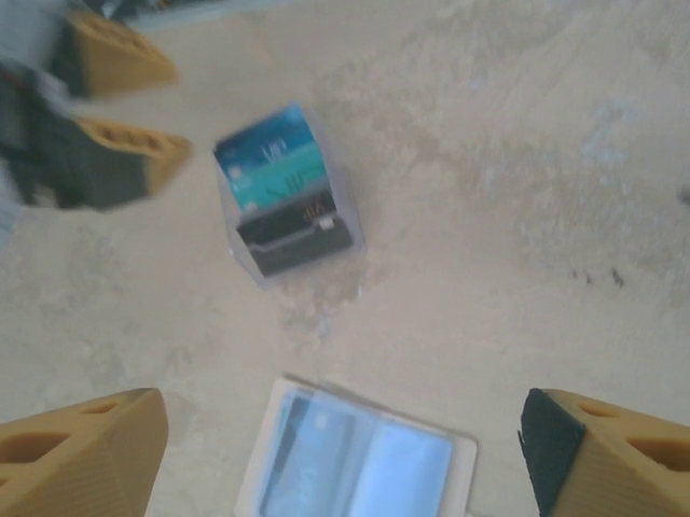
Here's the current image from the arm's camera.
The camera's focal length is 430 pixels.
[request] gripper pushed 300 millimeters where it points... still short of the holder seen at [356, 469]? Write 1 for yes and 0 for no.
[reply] 0
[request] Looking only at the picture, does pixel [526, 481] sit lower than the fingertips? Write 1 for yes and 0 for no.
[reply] 1
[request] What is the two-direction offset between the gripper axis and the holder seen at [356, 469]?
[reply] 7 millimeters right and 194 millimeters down
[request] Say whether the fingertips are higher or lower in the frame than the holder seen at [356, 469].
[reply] higher
